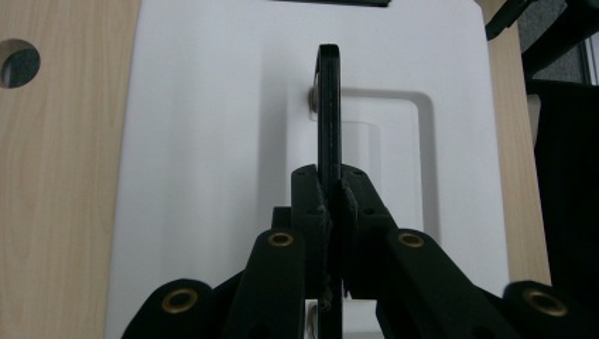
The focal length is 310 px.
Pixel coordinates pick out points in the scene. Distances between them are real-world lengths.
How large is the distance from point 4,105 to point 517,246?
511 millimetres

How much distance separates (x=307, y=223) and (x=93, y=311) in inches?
11.17

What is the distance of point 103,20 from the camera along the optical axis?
1.001 ft

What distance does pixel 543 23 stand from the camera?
1043 millimetres

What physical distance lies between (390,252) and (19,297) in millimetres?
341

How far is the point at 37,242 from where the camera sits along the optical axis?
0.892 feet

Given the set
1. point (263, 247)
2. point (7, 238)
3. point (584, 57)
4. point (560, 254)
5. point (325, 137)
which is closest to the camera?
point (263, 247)

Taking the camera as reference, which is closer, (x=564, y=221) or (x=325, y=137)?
(x=325, y=137)

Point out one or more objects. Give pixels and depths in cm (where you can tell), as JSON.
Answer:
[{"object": "handle", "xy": [328, 106], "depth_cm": 10.8}, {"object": "white lid", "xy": [211, 141]}]

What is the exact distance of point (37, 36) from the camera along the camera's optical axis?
0.299 m

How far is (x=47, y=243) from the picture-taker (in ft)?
0.893

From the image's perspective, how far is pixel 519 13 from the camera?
0.269 metres

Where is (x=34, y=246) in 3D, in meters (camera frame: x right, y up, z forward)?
(-0.236, -0.068, 0.271)

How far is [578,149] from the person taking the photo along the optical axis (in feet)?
1.193

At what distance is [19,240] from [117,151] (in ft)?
0.372

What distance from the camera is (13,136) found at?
284 millimetres

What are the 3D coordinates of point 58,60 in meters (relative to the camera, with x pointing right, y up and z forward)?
(-0.235, 0.107, 0.297)
